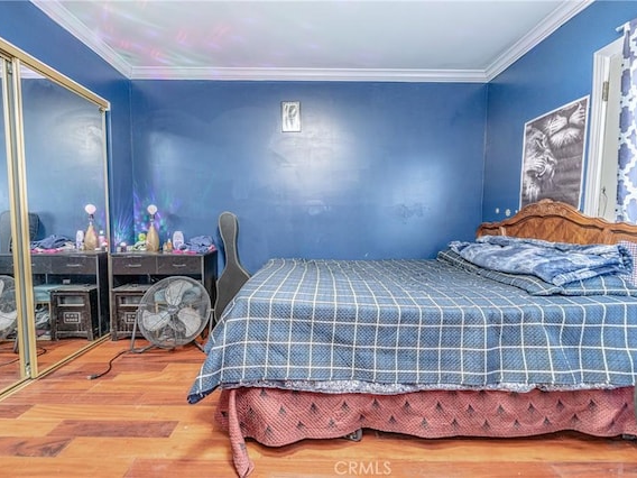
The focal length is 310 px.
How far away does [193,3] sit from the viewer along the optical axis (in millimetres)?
2204

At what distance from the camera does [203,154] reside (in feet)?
10.9

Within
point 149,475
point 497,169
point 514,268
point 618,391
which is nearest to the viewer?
point 149,475

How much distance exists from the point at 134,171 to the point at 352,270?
2.60m

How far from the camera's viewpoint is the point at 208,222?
338cm

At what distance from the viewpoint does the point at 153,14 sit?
2.30 meters

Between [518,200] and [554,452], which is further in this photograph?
[518,200]

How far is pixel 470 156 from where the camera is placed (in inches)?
135

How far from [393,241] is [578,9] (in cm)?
230

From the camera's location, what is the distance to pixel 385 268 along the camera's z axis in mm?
2725

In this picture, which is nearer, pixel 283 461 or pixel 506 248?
pixel 283 461

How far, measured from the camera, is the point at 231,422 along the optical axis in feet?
4.63

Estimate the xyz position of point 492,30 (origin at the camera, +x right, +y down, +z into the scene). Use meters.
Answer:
(1.45, -1.74, 2.60)

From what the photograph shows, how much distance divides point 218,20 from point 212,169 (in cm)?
140

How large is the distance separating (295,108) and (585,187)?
2.61m

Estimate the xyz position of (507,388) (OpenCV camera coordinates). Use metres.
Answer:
(0.91, 0.72, 1.50)

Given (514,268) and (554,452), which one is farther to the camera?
(514,268)

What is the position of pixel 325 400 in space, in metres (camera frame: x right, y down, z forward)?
(0.03, 0.78, 1.50)

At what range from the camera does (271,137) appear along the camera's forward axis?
3.35 metres

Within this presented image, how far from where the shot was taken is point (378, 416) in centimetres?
154

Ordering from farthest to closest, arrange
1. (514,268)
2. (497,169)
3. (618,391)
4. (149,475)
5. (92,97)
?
(497,169) → (92,97) → (514,268) → (618,391) → (149,475)

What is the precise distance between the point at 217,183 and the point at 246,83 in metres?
1.12

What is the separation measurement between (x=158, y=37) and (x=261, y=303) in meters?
2.58
